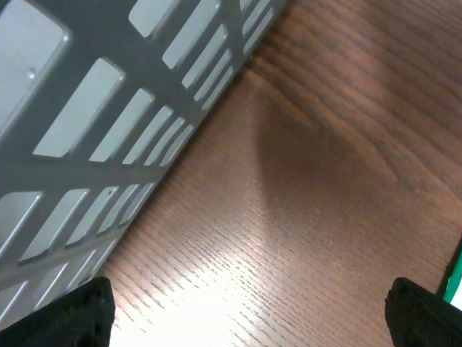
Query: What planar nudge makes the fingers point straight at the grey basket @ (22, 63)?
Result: Centering the claw on the grey basket means moving it 158 millimeters to the left and 47 millimeters up.
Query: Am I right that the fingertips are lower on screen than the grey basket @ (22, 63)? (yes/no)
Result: Yes.
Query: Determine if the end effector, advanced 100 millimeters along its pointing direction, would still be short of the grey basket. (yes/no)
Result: yes
